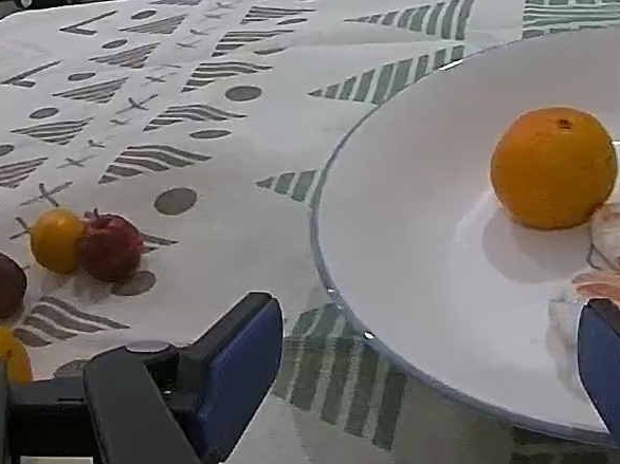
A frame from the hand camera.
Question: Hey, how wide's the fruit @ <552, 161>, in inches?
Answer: 1.7 inches

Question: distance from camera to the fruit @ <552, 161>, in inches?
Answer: 10.0 inches

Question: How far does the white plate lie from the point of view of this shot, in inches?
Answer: 9.6 inches

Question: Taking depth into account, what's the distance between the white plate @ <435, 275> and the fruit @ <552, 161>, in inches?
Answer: 2.1 inches

